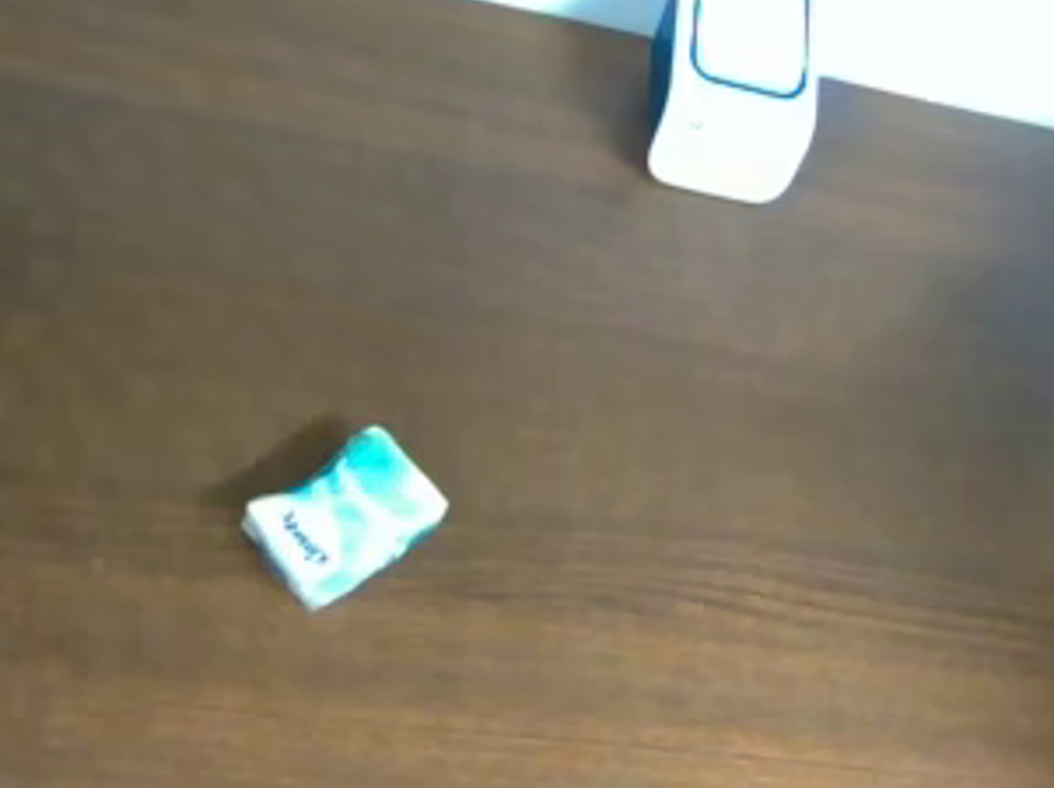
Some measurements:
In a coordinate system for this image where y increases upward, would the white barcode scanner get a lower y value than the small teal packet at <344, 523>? no
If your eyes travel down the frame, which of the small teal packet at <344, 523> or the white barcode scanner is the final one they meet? the small teal packet
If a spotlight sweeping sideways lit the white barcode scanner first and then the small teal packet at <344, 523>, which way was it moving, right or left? left
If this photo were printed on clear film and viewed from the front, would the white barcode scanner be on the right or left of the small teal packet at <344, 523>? right
